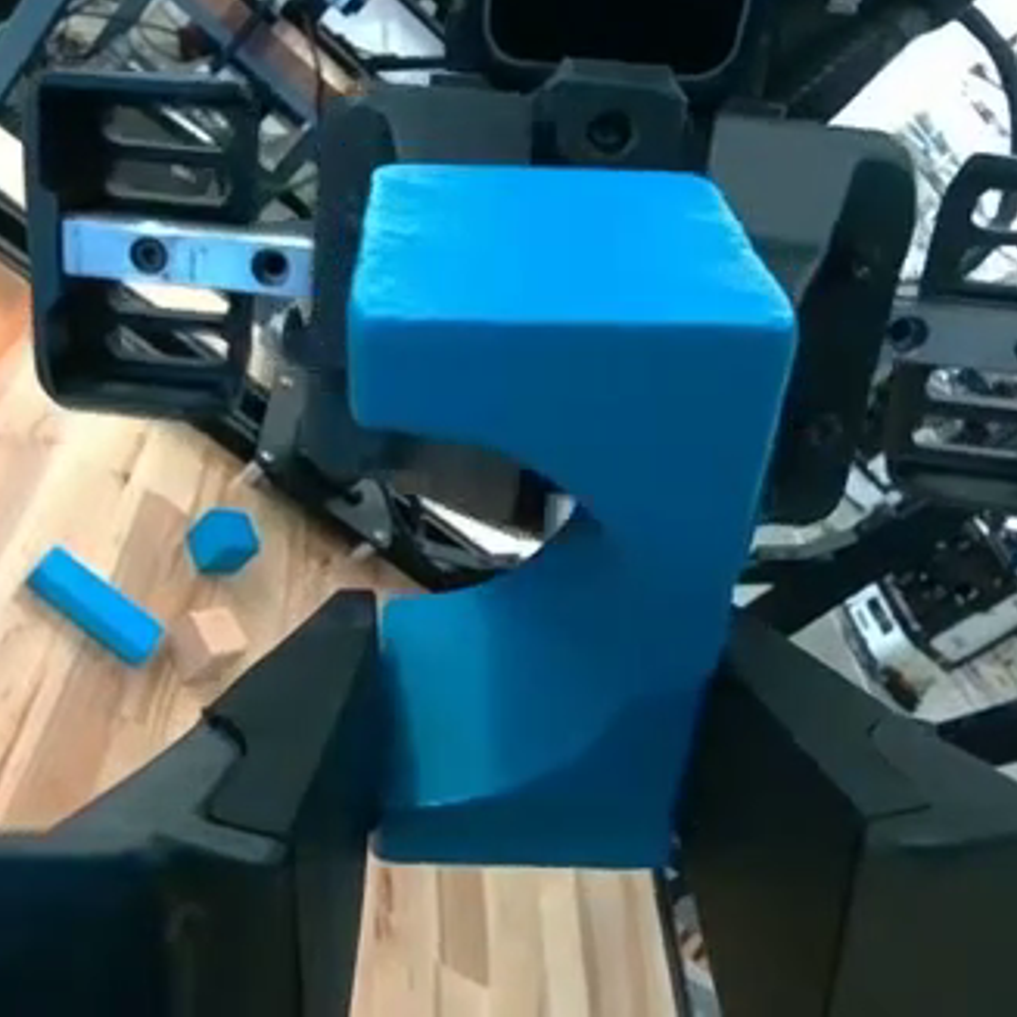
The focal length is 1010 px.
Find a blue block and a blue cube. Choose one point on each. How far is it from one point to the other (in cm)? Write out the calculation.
Blue block: pixel (69, 586), depth ≈ 52.4 cm
Blue cube: pixel (222, 539), depth ≈ 61.8 cm
Difference across the image ≈ 6.3 cm
Depth difference = 61.8 - 52.4 = 9.4 cm
Straight-line distance = √(difference across the image² + depth difference²) = √(6.3² + 9.4²) = 11.3 cm
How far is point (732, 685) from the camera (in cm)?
8.3
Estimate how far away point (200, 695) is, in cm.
56.1
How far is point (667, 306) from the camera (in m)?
0.070
